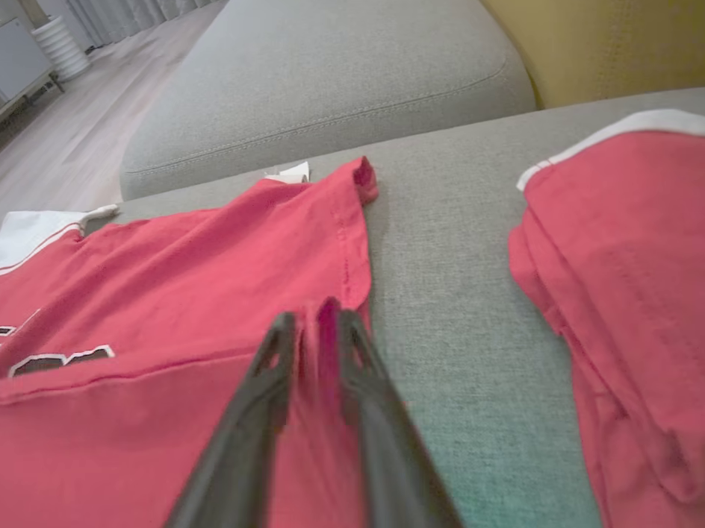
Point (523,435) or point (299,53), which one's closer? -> Of point (299,53) and point (523,435), the shallower in depth is point (523,435).
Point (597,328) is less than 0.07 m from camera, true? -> No
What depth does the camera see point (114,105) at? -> Point (114,105) lies at roughly 1.869 m from the camera.
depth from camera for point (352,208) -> From the viewpoint of this photo, point (352,208) is 0.207 m away.
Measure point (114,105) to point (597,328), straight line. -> Between point (114,105) and point (597,328), the distance is 2.361 m.
